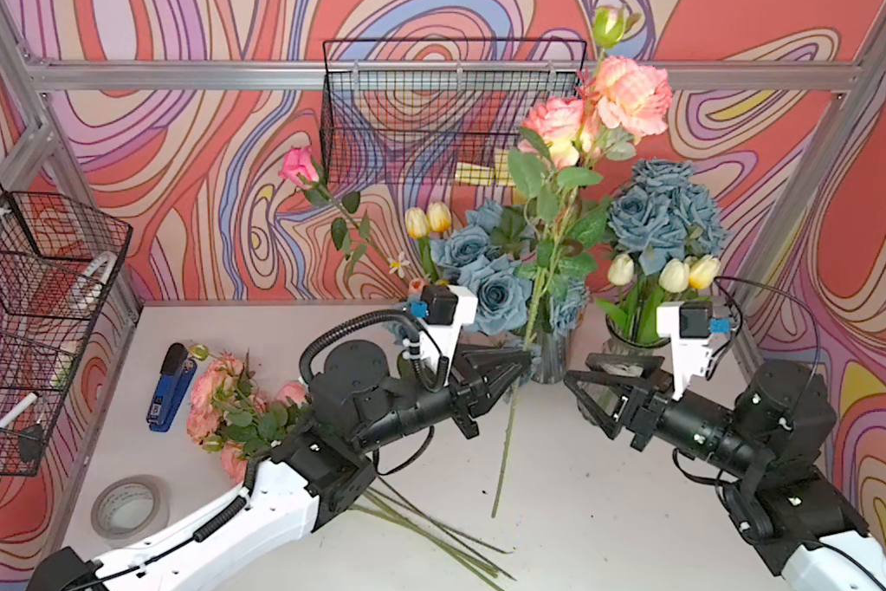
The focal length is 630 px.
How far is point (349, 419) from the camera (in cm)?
55.8
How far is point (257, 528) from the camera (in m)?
0.511
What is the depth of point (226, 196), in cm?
108.9
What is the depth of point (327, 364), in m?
0.560
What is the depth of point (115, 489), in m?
0.931
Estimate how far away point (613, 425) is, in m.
0.624
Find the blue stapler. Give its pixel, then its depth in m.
(177, 369), 1.082 m
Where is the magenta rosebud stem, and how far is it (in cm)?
(299, 164), 83.4 cm
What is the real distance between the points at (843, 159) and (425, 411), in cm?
83.6
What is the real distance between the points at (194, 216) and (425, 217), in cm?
44.8
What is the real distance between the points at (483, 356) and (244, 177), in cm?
63.2
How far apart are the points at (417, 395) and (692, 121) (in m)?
0.718
